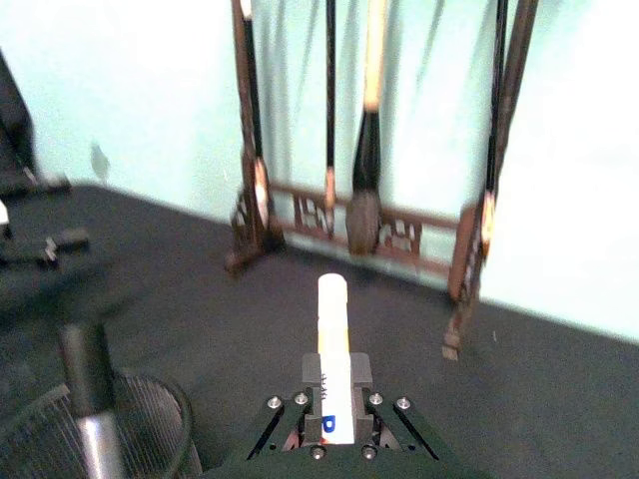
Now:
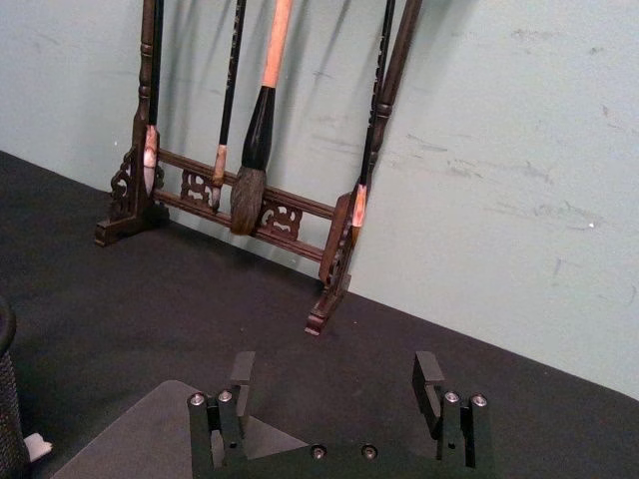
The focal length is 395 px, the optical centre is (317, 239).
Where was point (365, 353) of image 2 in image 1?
[514, 375]
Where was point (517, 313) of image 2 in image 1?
out of view
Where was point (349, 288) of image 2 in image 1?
[482, 295]
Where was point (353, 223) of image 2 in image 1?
[483, 236]
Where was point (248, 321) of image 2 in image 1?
[380, 347]
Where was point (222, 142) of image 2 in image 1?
[329, 168]
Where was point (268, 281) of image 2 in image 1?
[392, 298]
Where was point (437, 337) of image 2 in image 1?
[598, 348]
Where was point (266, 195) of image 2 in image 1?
[381, 215]
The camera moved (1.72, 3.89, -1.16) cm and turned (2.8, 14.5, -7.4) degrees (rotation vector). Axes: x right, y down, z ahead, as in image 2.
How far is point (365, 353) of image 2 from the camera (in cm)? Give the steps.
In image 1: (514, 375)
Lens distortion: small
With the camera's turn undone = (514, 375) rotated by (-2.8, -14.5, 7.4) degrees = (385, 402)
Shift in y = 402 − 353 = 49 px
Pixels from centre = 402 − 239 = 163 px
Depth = (focal length × move down − pixels from centre × move ahead) ÷ shift = (395 × 3.89 − 163 × (-1.16)) ÷ 49 = (1536.55 − (-189.08)) ÷ 49 = 1725.63 ÷ 49 = 35.2 cm
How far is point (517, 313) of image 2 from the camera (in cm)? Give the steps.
In image 1: out of view, so can't triangulate
Depth ≈ 37.9 cm
